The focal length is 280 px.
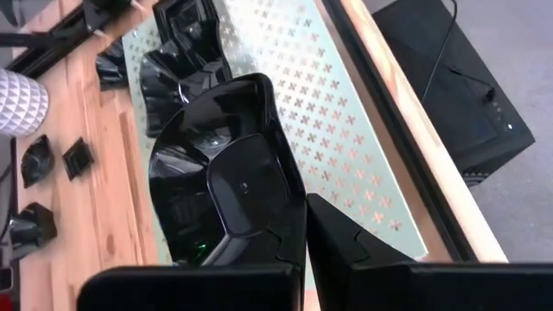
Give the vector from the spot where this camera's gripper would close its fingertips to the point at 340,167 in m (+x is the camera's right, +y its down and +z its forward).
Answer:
(0.031, -0.010, 0.096)

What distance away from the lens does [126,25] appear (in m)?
0.552

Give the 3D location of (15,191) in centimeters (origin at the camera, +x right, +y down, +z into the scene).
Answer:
(-56.8, 7.5, 59.3)

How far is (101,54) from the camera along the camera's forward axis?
1.688 feet

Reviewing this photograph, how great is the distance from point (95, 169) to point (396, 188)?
52.9cm

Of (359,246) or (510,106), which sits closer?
(359,246)

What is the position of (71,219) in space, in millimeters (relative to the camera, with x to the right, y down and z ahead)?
(-387, 117, 510)

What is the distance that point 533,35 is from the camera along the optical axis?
103.1 cm

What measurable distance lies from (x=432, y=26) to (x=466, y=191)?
1.752 feet

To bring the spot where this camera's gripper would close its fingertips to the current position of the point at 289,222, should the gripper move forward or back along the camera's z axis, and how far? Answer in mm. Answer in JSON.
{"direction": "back", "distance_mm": 31}

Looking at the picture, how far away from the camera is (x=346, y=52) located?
1.165 ft

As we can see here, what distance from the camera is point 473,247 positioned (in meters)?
0.265

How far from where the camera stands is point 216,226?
12.6 centimetres

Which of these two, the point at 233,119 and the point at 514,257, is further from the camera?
the point at 514,257

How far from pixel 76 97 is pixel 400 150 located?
625 mm

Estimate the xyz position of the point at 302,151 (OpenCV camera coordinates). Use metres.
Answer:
(0.016, -0.003, 0.218)

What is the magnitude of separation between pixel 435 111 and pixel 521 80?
0.685 metres

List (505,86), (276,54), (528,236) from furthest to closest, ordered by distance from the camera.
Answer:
(505,86)
(528,236)
(276,54)

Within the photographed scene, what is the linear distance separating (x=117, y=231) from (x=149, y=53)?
33.4cm

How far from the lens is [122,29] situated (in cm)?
55.5

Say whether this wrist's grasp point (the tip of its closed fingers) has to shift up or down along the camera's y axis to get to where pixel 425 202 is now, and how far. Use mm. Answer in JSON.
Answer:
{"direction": "down", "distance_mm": 31}

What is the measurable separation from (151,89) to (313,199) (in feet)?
0.708

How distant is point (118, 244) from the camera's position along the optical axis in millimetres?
456

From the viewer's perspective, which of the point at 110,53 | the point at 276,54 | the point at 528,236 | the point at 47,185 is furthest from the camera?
the point at 528,236

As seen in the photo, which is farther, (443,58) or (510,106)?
(443,58)

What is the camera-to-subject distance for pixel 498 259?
26.2 centimetres

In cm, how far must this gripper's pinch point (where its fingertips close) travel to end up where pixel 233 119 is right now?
5.1
